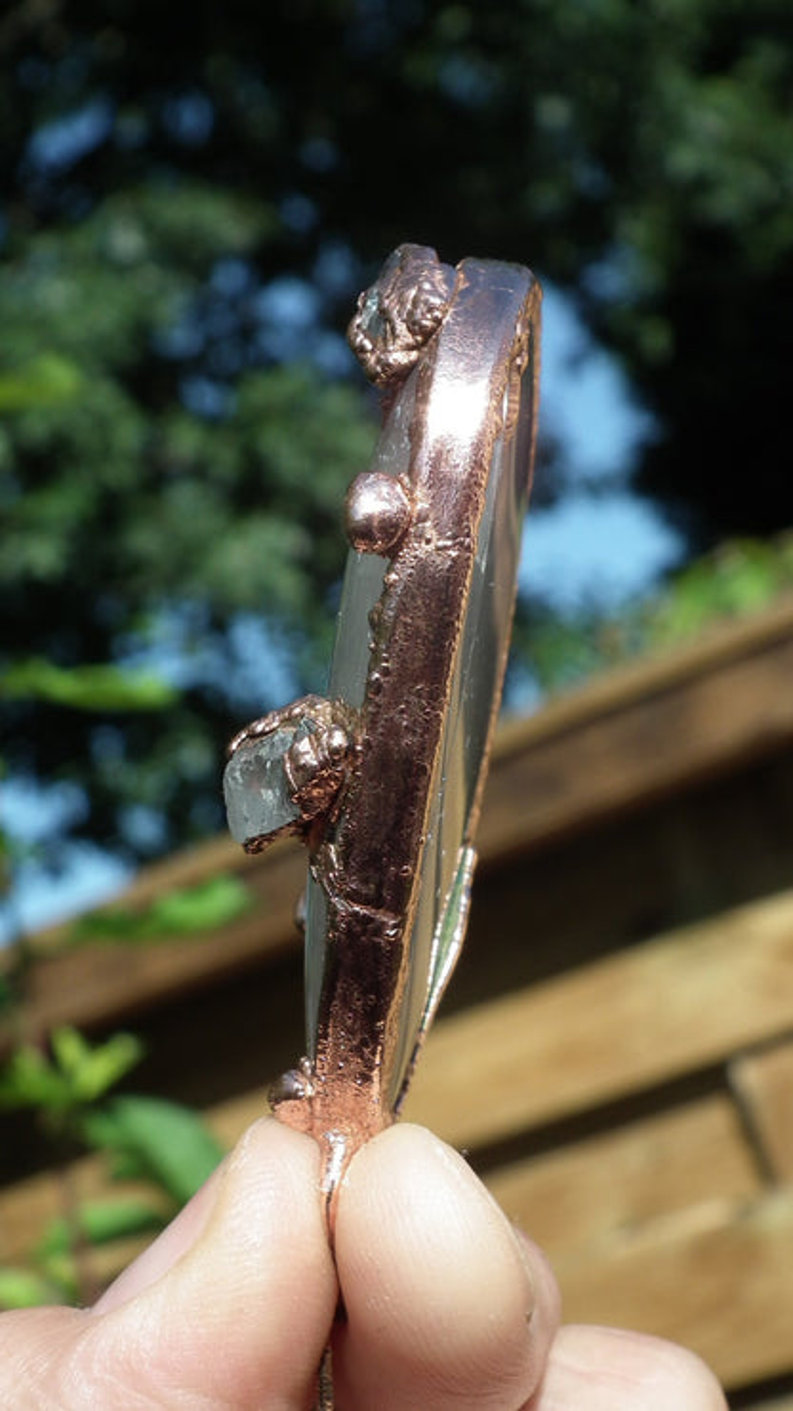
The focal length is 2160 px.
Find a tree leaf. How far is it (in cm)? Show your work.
Pixel: (157, 1143)
Edges: (88, 1114), (212, 1169)
Size in the image = √((212 - 88)² + (1169 - 1114)²) = 136 px
Physical size ≈ 4.0 cm
Distance from the camera = focal length · physical size / size in the image = 2160 · 4.0 / 136 = 63.5 cm
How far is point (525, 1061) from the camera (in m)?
0.87
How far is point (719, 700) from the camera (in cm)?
80.8
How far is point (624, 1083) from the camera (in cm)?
85.1
